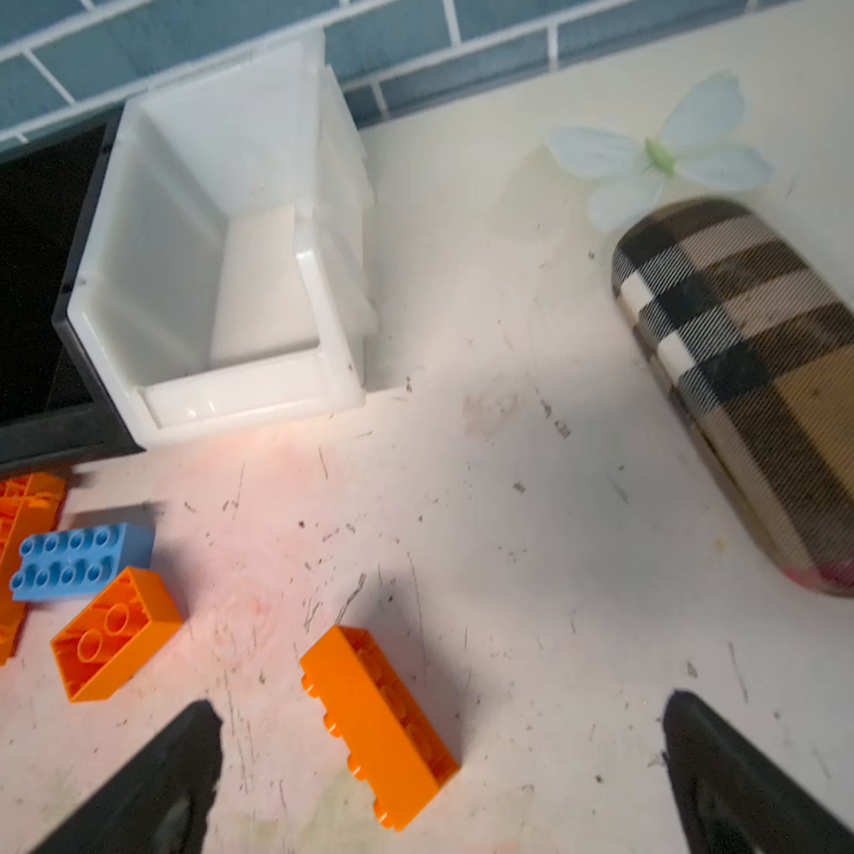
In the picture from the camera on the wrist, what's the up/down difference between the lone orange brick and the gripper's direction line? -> Down 0.07 m.
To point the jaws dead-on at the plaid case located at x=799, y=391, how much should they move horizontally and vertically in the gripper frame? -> Right 0.13 m; up 0.03 m.
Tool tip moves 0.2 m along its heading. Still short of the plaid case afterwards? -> No.
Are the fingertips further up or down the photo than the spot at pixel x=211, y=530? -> Down.
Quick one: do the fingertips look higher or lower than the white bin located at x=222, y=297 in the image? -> Lower.
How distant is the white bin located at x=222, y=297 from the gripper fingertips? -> 0.29 m.
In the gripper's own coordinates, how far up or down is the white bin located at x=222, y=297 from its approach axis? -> Up 0.03 m.
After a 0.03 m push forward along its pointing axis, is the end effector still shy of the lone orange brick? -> Yes.
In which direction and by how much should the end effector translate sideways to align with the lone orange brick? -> Left 0.02 m.
